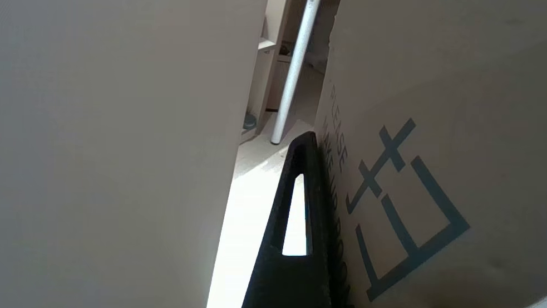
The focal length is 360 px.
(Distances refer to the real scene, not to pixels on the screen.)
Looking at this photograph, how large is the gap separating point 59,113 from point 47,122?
14mm

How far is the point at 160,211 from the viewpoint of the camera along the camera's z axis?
1.822ft

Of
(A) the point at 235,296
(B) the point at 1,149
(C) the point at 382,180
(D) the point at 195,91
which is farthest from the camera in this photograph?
(A) the point at 235,296

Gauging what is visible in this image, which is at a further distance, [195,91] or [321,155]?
[195,91]

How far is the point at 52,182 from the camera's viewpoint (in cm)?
41.6

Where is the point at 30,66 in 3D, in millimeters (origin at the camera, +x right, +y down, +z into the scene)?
(-213, -77, 333)

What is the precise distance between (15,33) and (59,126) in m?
0.099

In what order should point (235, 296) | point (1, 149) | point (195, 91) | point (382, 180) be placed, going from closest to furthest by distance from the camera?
1. point (382, 180)
2. point (1, 149)
3. point (195, 91)
4. point (235, 296)

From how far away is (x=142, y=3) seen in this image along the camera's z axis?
0.358m

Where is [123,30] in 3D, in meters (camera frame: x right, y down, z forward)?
(-0.145, -0.120, 0.363)

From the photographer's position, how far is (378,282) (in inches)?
2.91

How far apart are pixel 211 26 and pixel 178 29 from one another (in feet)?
0.135

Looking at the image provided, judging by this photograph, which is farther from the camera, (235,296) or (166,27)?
(235,296)

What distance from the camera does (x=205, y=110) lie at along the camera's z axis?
49.0cm

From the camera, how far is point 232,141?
0.560 meters

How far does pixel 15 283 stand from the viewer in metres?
0.468

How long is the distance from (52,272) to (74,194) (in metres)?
0.135

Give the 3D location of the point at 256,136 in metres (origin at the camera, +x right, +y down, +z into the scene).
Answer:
(-0.068, -0.071, 1.542)

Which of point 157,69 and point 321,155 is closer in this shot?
point 321,155

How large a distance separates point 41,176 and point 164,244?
25.1 cm

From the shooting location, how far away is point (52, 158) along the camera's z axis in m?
0.398

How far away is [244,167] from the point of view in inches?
54.18

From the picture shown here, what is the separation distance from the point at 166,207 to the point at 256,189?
2.473 ft
